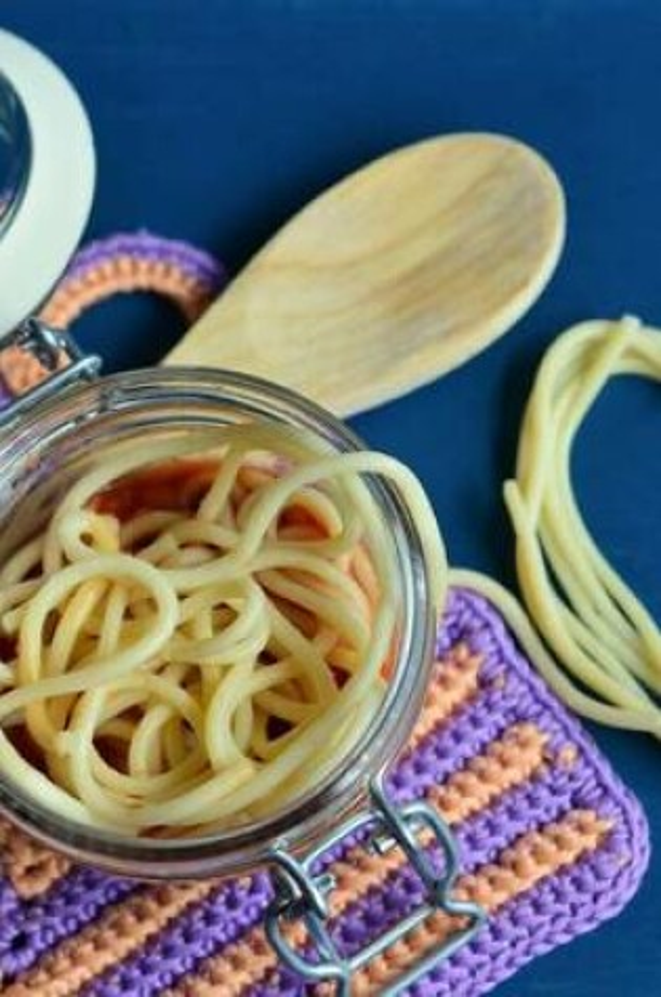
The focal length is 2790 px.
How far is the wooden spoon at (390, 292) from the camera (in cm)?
62.7
